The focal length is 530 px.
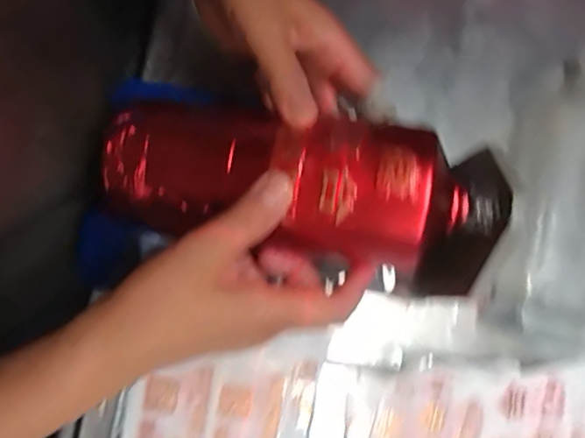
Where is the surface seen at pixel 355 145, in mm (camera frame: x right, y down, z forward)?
(33, -38, 273)

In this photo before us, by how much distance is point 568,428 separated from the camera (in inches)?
15.30

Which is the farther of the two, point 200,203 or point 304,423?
point 304,423

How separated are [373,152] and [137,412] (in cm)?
23.8

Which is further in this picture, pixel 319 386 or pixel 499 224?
pixel 319 386

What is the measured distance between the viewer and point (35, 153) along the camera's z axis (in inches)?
11.23

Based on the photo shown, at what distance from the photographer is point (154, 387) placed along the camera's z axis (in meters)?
0.363

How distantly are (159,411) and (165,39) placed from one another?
0.878 feet

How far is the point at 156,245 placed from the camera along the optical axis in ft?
0.895

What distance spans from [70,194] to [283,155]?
13.7 cm

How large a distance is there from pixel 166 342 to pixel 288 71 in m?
0.154

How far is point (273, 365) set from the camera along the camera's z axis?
0.368 meters

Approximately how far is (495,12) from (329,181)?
0.962 feet

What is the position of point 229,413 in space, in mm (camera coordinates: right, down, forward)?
(-44, 136, 371)

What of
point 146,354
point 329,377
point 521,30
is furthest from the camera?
point 521,30

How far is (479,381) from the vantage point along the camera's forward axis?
1.255 ft

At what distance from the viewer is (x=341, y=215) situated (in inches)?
10.60

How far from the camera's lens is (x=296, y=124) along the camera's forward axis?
28.0 centimetres

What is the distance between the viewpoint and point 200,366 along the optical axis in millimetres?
356

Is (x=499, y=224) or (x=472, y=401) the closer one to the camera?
(x=499, y=224)

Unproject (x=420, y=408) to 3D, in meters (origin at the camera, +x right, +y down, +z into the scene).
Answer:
(0.092, 0.136, 0.381)

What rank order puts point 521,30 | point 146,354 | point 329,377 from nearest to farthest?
point 146,354, point 329,377, point 521,30

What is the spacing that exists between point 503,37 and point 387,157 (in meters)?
0.257
